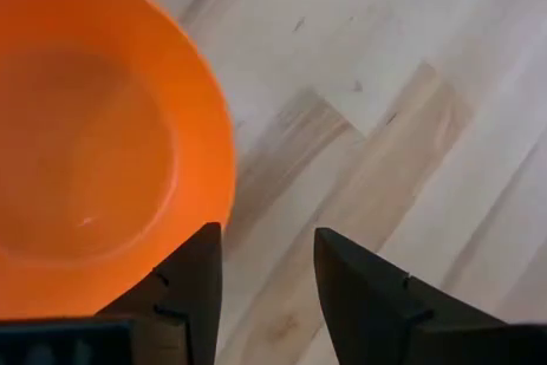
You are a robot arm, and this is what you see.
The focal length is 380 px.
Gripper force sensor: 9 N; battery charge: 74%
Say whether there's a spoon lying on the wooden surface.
No, there's no spoon there.

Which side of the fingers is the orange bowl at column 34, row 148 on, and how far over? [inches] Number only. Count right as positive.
-3.6

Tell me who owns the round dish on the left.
I can't tell from the photo who owns it.

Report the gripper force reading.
The gripper force sensor reads 9 N.

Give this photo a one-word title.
Bowl

